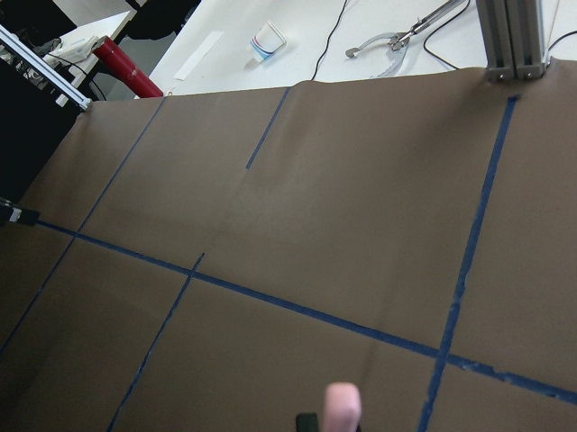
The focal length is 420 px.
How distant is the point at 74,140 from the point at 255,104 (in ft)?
2.164

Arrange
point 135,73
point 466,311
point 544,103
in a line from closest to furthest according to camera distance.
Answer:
point 466,311 < point 544,103 < point 135,73

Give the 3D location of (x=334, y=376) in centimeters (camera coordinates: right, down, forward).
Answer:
(5.0, 18.2, 46.7)

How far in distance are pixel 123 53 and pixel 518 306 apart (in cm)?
116.5

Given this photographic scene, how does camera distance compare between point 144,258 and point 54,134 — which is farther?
point 54,134

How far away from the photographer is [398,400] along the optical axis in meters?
0.421

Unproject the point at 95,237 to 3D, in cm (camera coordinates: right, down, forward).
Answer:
(-40.6, 4.7, 86.9)

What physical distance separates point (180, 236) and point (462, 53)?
611 millimetres

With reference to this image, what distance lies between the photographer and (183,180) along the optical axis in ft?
2.680

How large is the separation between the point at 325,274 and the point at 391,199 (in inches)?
5.25

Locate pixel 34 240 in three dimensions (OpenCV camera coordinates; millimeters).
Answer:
(-609, 63, 994)

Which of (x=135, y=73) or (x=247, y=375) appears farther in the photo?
(x=135, y=73)

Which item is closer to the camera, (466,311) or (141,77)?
(466,311)

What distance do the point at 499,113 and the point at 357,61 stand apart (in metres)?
0.439

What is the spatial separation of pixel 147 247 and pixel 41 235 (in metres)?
0.400

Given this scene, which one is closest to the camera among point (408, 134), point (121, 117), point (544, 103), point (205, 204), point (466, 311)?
point (466, 311)

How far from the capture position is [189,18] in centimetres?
150.4

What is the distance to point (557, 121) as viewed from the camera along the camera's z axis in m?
0.491

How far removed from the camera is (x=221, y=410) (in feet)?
1.686

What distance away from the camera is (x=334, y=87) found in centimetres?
73.2

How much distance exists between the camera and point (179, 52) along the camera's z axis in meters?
1.385

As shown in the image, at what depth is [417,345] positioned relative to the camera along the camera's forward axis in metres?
0.440

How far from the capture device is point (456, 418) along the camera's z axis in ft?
1.274
